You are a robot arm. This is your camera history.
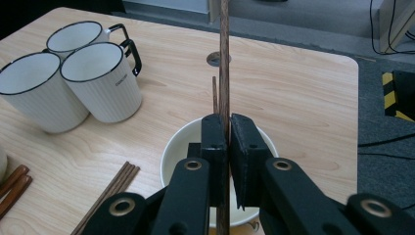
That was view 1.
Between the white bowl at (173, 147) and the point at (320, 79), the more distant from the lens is the point at (320, 79).
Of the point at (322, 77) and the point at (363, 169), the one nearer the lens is the point at (322, 77).
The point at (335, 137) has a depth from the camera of 29.8 cm.
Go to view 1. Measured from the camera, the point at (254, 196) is 7.8 cm away.
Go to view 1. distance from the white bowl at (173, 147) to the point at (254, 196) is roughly 16.7 cm
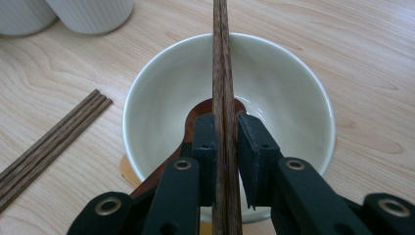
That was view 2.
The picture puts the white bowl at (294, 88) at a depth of 14.5 cm.
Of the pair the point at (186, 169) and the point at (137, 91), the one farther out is the point at (137, 91).
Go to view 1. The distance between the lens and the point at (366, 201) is 5.6 cm.
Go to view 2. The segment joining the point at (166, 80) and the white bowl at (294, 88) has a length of 8.9 cm.
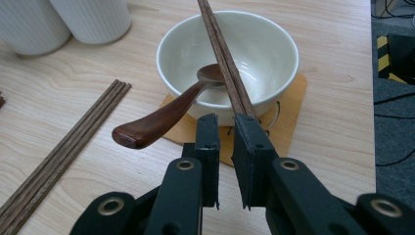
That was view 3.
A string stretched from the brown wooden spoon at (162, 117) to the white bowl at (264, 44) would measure 14.9 cm.
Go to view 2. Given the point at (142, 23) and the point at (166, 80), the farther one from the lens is the point at (142, 23).
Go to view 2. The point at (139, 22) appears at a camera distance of 25.2 cm.
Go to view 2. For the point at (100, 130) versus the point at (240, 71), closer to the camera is the point at (240, 71).
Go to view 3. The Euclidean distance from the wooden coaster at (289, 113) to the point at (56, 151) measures 24.0 cm.
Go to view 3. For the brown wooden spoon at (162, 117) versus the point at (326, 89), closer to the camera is the brown wooden spoon at (162, 117).
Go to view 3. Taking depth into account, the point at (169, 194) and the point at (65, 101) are 25.0 cm apart.
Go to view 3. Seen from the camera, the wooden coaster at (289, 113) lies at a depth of 22.4 cm.
